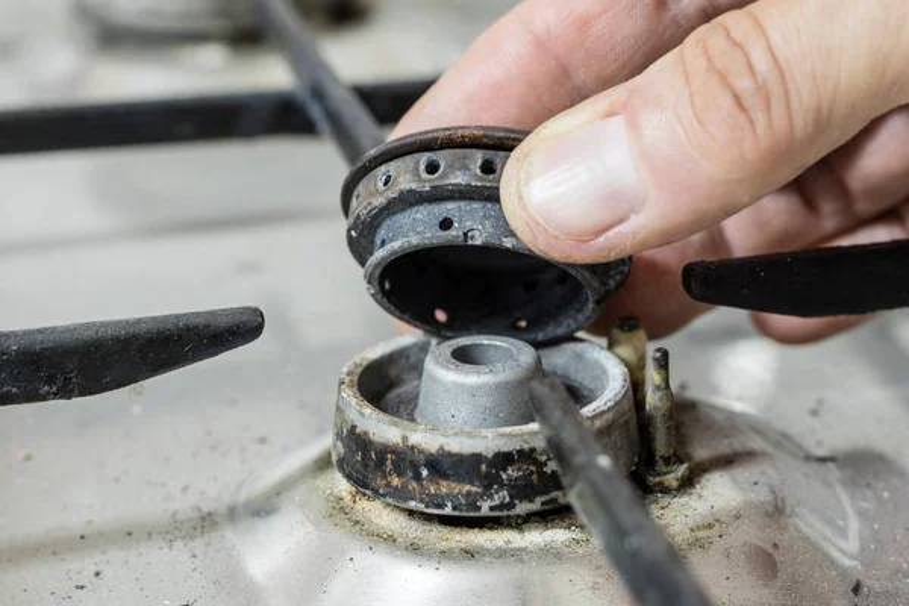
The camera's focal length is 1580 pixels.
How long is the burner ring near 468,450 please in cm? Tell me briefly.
Looks like 4.1 centimetres.
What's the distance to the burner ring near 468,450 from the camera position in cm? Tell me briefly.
Close to 20.8 centimetres.
